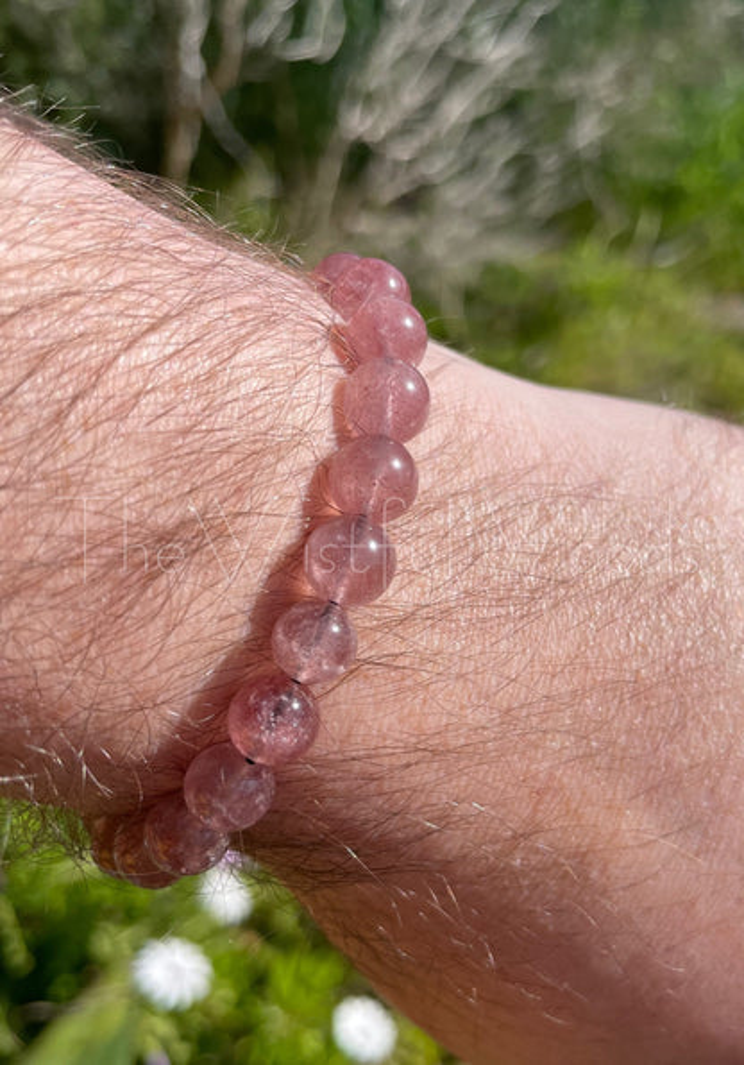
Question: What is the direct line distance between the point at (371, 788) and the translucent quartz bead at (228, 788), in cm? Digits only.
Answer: 1.5

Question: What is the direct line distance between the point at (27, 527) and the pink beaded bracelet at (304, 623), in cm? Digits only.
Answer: 2.7

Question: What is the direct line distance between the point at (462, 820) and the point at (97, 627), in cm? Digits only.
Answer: 4.3

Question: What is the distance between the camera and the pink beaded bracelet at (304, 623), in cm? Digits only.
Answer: 15.7

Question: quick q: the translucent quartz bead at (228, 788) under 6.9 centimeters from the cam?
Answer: no

